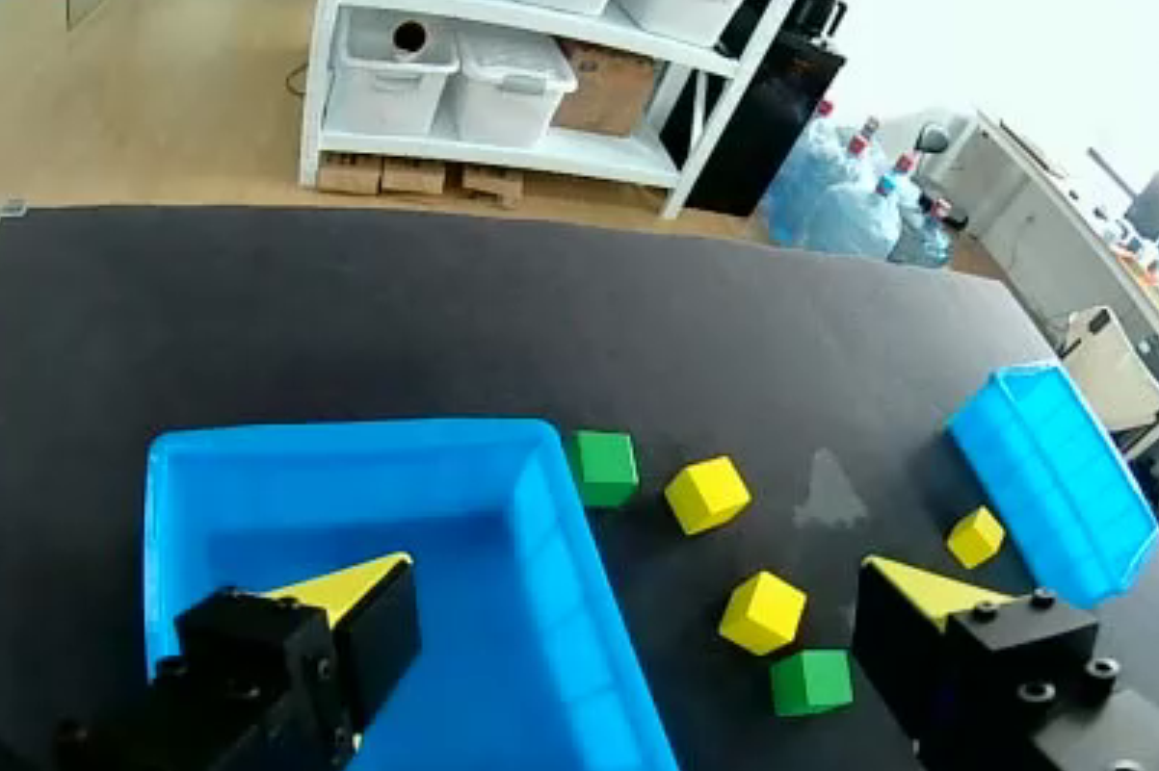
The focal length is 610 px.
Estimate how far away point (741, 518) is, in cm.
35.0
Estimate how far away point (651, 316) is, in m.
0.44
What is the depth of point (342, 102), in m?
1.29
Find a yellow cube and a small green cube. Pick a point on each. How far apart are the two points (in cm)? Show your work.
Yellow cube: at (764, 607), depth: about 28.2 cm
Small green cube: at (602, 463), depth: about 30.9 cm
Difference in the image plane: about 10.9 cm
Depth difference = 30.9 - 28.2 = 2.7 cm
Distance = sqrt(difference in the image plane^2 + depth difference^2) = sqrt(10.9^2 + 2.7^2) = 11.2 cm
